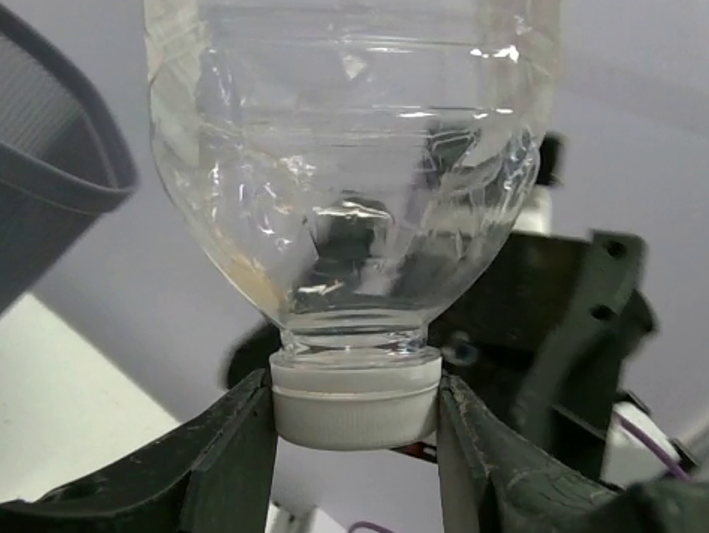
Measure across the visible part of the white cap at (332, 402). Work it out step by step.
Actual size ~ 3.5 cm
Endpoints: (274, 403), (436, 402)
Apparent size = sqrt((436 - 274)**2 + (403 - 402)**2) = 162 px
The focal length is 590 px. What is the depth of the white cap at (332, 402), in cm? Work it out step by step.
Depth = focal length * actual size / apparent size = 590 * 3.5 / 162 = 12.7 cm
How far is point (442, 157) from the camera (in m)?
0.107
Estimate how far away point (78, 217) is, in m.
0.345
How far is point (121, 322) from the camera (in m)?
0.790
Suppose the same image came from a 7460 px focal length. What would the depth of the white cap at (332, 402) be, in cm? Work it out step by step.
Depth = focal length * actual size / apparent size = 7460 * 3.5 / 162 = 161.2 cm
